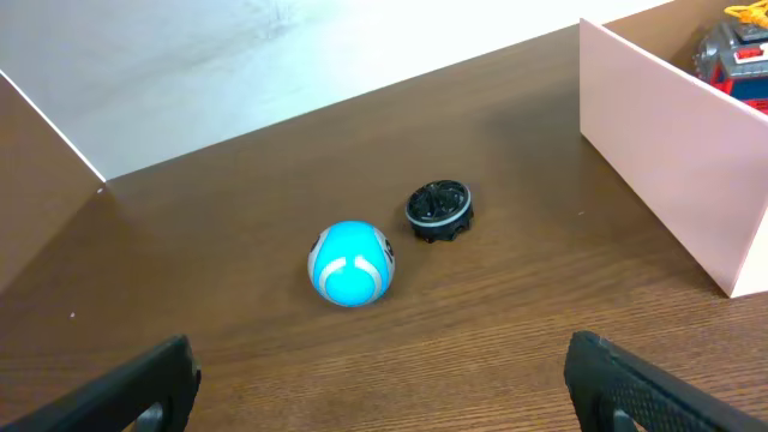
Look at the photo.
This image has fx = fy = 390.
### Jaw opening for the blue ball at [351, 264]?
5.7cm.

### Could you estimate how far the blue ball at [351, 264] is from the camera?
25.0cm.

